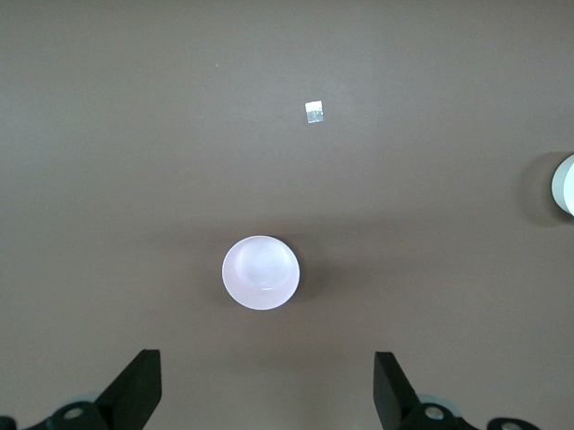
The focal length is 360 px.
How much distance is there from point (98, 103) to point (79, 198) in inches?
6.14

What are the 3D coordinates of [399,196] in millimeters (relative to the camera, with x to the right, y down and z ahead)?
(177, -29, 570)

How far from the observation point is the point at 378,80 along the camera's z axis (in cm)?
54.2

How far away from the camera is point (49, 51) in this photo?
0.556 meters

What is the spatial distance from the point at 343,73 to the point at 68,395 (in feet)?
2.413

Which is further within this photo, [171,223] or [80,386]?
[80,386]

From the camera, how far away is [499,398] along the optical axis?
0.621m

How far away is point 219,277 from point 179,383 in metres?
0.217

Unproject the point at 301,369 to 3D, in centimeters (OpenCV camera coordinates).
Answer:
(2.5, 27.2, 62.9)

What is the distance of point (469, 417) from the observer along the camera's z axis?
0.629 m

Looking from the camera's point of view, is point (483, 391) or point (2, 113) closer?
point (2, 113)

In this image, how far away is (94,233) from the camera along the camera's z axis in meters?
0.602

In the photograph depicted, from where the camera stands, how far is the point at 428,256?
58.4 centimetres

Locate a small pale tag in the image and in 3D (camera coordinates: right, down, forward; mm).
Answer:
[315,113], at (44, -155, 554)

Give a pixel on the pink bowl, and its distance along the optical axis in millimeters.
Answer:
[260,272], 601 millimeters

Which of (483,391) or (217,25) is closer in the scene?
(217,25)

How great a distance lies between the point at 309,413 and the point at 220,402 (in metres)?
0.161

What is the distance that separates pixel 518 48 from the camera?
526 mm

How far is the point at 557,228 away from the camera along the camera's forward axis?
0.568m
